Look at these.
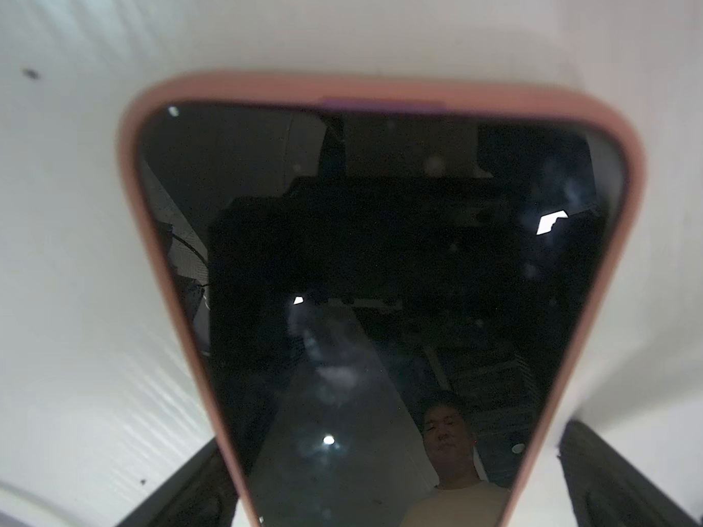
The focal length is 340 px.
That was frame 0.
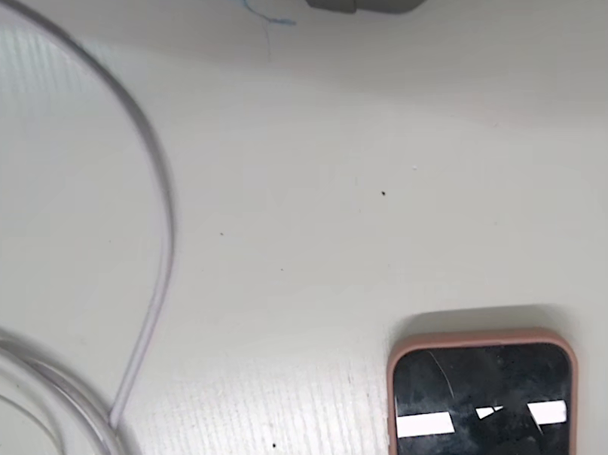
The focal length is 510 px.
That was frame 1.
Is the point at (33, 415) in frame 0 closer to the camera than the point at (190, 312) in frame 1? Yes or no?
yes
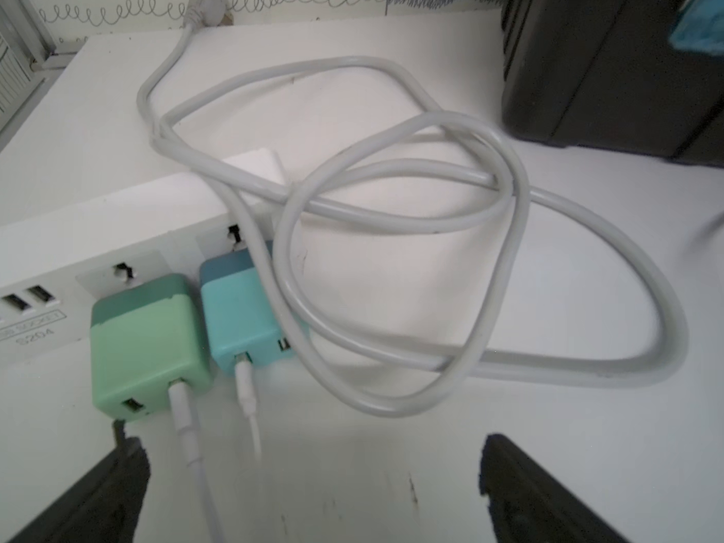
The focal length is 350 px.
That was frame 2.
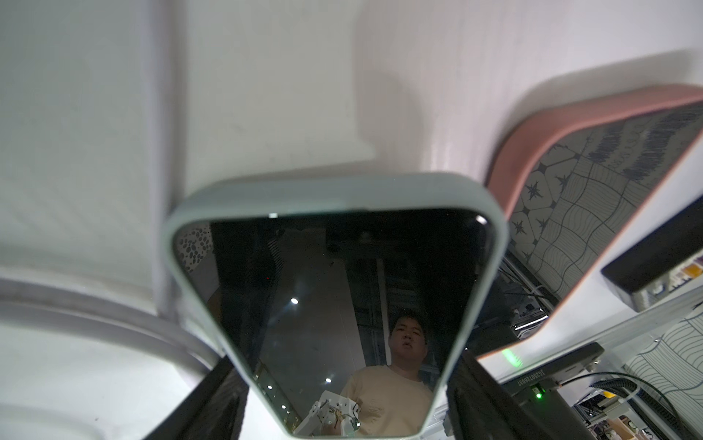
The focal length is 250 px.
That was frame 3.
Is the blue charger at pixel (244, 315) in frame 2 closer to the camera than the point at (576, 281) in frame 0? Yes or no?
no
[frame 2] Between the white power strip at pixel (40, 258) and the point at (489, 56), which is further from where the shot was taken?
the point at (489, 56)
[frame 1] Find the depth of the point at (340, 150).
19.7 cm
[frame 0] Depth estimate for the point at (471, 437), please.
8.2 cm
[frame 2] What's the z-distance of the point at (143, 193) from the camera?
14.5 cm
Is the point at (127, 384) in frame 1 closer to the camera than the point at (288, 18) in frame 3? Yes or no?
no
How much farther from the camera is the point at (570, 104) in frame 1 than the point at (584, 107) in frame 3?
11.9 cm
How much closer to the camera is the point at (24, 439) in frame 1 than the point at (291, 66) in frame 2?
4.5 cm
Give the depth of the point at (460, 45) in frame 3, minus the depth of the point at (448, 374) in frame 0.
-2.5 cm
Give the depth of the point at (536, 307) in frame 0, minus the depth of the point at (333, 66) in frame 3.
2.0 cm
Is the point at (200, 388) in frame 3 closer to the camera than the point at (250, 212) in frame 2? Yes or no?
yes
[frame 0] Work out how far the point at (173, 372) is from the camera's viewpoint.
9.4 cm
